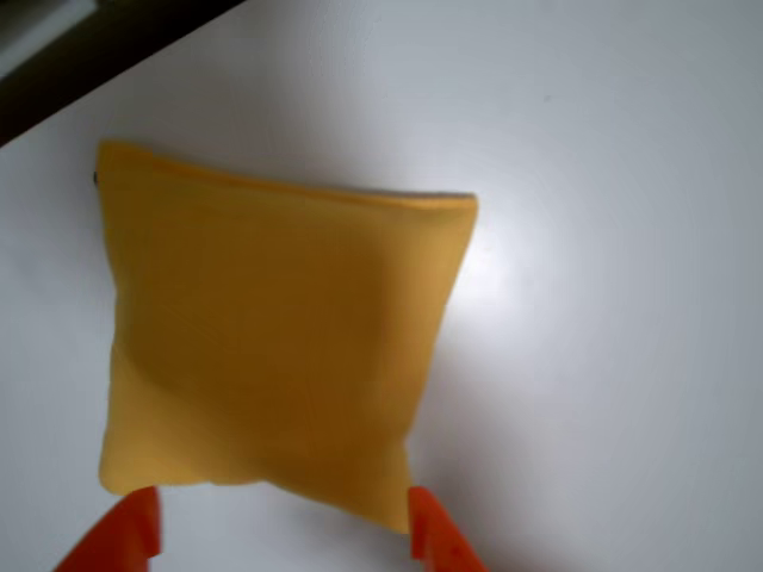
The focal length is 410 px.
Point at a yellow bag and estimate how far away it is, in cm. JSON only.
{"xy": [275, 341], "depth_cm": 15.4}
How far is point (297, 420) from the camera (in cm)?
15.9
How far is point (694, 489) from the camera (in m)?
0.195
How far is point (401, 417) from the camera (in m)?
0.166
